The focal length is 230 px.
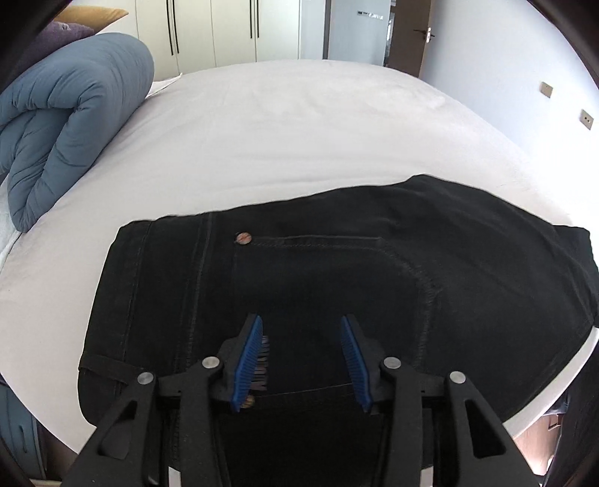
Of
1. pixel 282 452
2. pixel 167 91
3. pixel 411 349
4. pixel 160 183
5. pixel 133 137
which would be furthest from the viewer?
pixel 167 91

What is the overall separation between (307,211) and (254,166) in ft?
0.329

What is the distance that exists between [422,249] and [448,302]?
0.044 metres

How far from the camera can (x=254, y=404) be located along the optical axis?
99mm

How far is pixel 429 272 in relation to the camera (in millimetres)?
141

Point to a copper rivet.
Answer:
(243,237)

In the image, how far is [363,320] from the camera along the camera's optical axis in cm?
12.6

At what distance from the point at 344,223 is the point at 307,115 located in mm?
244

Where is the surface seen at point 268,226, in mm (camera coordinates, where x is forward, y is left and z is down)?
(160, 21, -21)

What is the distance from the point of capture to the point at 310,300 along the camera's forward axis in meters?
0.130

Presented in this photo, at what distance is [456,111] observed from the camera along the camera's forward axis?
0.440 m

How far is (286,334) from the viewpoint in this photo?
12.0cm

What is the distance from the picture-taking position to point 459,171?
0.243 meters

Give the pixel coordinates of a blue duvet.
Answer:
[71, 119]

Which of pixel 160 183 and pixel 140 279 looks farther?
pixel 160 183

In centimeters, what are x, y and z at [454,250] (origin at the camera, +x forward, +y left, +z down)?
(15.3, -12.4, -0.6)

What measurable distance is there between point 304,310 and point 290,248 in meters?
0.042

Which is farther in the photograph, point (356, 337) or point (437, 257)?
point (437, 257)

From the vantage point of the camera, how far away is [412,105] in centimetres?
39.4
